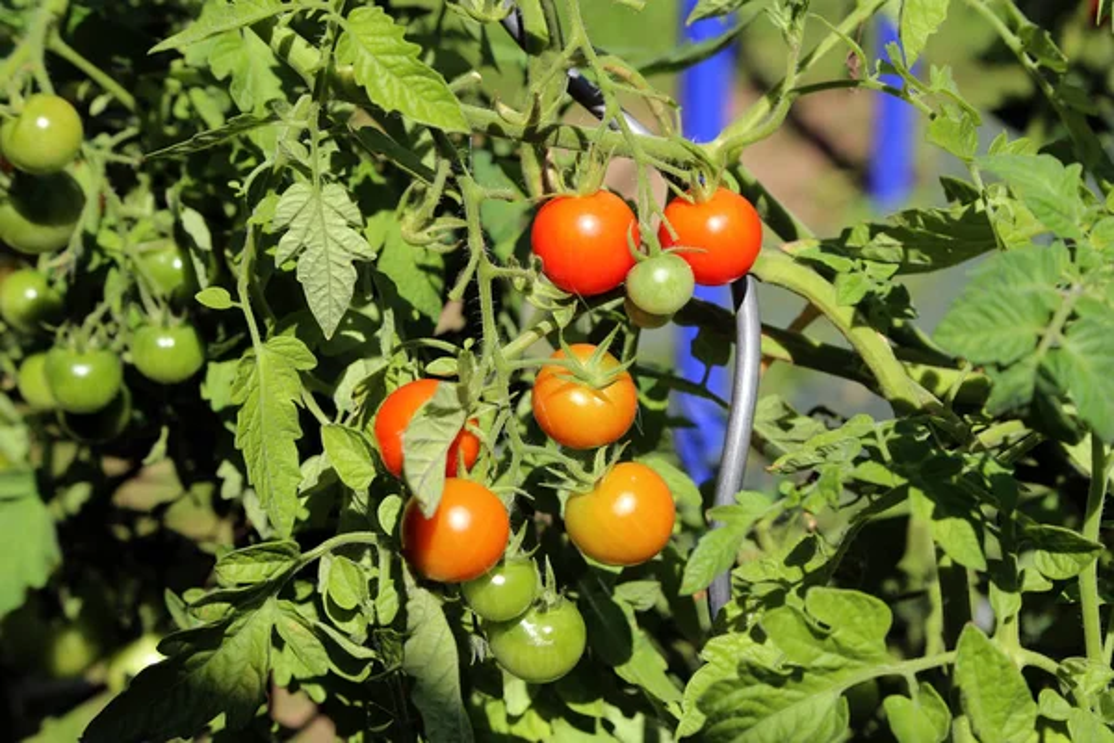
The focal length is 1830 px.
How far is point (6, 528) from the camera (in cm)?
96.7
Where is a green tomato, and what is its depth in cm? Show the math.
Position in the image: (539, 641)
Opposite edges: (492, 654), (585, 630)
Span in the image = sqrt((585 - 492)**2 + (654 - 630)**2) = 96 px
True span ~ 3.6 cm
Distance = focal length * true span / span in the image = 1830 * 3.6 / 96 = 68.6 cm
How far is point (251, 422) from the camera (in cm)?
69.1
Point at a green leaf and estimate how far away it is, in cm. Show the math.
Position in the image: (272, 424)
Opposite edges: (272, 338), (279, 535)
Span in the image = sqrt((279 - 272)**2 + (535 - 338)**2) = 197 px
True span ~ 7.4 cm
Distance = focal length * true span / span in the image = 1830 * 7.4 / 197 = 68.7 cm
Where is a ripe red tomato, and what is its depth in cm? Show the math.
Position in the image: (457, 534)
Opposite edges: (409, 561), (502, 506)
Span in the image = sqrt((502 - 409)**2 + (561 - 506)**2) = 108 px
True span ~ 3.7 cm
Distance = focal length * true span / span in the image = 1830 * 3.7 / 108 = 62.7 cm
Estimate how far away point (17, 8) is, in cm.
88.6
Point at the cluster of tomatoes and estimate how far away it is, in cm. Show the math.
Position in the image: (574, 424)
Opposite edges: (492, 654), (678, 197)
Span in the image = sqrt((678 - 492)**2 + (654 - 197)**2) = 493 px
True span ~ 18.0 cm
Distance = focal length * true span / span in the image = 1830 * 18.0 / 493 = 66.8 cm
